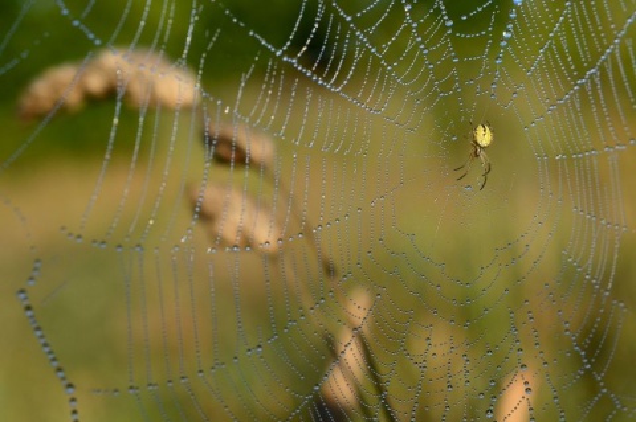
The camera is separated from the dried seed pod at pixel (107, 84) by 28.7 cm.
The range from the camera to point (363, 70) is 42.1 cm.
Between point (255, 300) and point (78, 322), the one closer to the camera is point (78, 322).
